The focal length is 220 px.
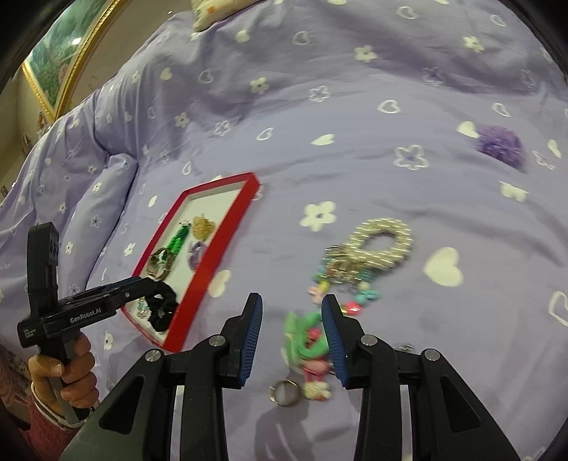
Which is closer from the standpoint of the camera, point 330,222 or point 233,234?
point 330,222

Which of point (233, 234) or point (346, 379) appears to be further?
point (233, 234)

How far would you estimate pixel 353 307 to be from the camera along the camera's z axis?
0.172m

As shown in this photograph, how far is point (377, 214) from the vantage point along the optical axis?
212 mm

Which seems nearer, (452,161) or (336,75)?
(452,161)

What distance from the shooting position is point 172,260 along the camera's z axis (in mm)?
334

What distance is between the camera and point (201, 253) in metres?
0.305

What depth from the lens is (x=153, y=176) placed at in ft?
1.907

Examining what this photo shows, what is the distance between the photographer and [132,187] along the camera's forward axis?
65.0 cm

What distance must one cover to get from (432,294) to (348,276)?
0.076 meters

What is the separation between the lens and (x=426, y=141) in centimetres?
23.5

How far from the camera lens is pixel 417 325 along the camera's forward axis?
141mm

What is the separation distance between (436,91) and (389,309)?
0.398 metres

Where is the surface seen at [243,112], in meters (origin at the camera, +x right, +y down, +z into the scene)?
(-0.106, -0.306, 0.440)

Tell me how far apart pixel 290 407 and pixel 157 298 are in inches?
9.66

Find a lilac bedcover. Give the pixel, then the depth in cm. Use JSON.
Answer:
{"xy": [355, 170], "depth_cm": 26.0}

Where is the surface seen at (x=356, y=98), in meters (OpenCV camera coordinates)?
(0.129, -0.275, 0.334)

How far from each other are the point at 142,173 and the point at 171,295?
60.0cm
